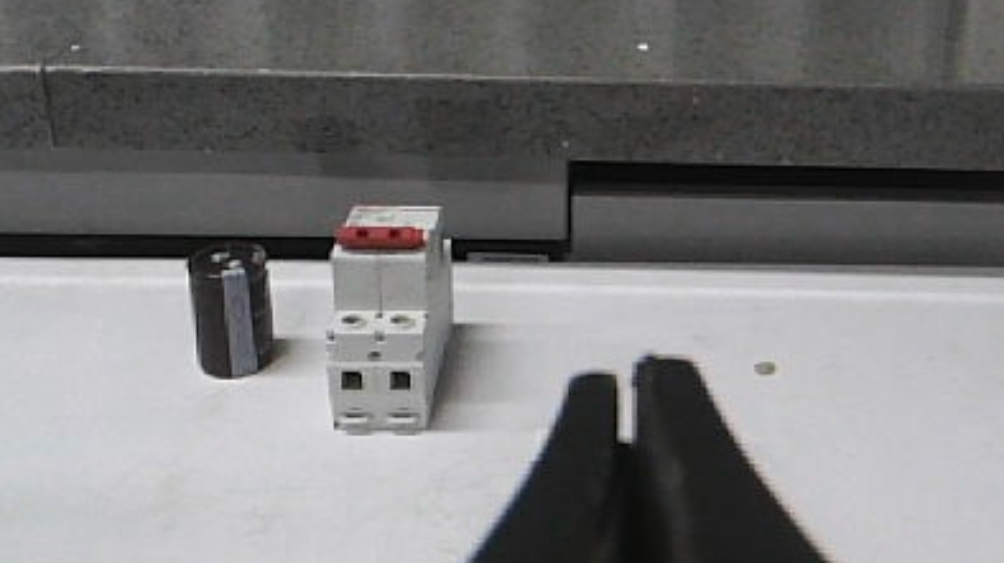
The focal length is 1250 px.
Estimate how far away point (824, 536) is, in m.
0.409
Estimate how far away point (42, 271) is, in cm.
56.8
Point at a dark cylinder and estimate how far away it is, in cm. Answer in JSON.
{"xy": [228, 271], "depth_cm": 47.5}
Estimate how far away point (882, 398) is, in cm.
48.1
